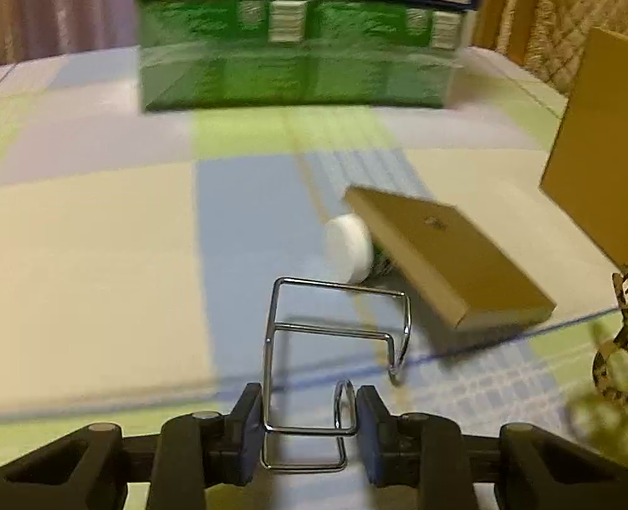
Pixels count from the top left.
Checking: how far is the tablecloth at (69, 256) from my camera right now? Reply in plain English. The distance between the lens and the tablecloth at (69, 256) is 22.3 centimeters.
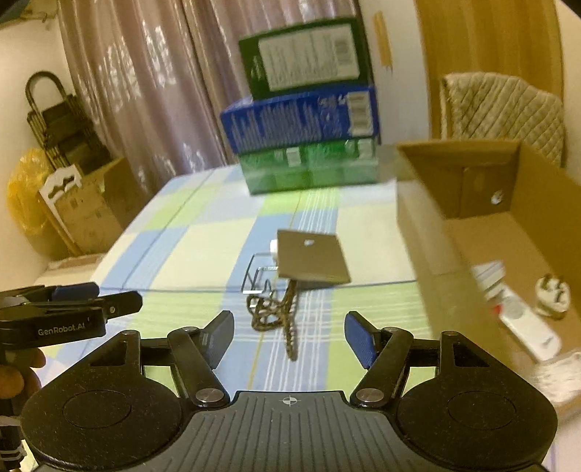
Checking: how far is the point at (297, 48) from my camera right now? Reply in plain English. The distance between the lens and the point at (297, 48) is 36.9 centimeters.
